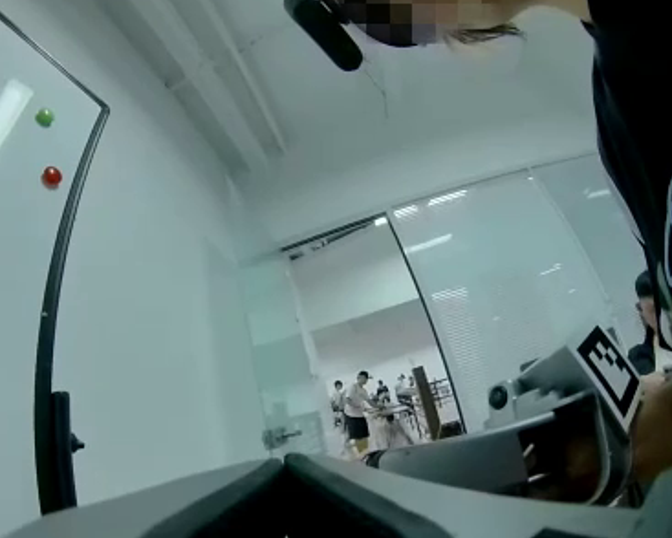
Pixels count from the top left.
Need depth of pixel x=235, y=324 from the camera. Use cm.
146.2cm
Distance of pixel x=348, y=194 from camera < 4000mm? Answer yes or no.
yes
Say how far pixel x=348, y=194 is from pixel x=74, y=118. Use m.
1.850m
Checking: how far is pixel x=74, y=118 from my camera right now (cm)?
31.0cm
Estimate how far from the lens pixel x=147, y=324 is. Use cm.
78.8cm
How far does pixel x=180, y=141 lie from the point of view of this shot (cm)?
157.2cm
